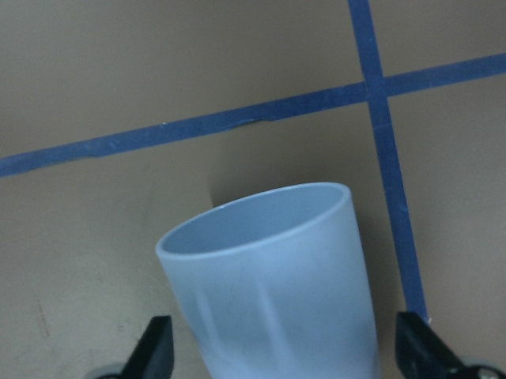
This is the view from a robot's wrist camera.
> From the wrist camera's point of view, how high or low is the cup at column 266, row 272 relative to the gripper's aim? Report lengths in centimeters. Use a full sentence.
The vertical component of the cup at column 266, row 272's offset from the gripper axis, in the wrist image, is 3.6 centimetres up.
> distance left right from fingers to the cup at column 266, row 272? Report lengths in centimeters. Use a full sentence.
The horizontal offset in the image from the tool tip to the cup at column 266, row 272 is 0.8 centimetres to the left.
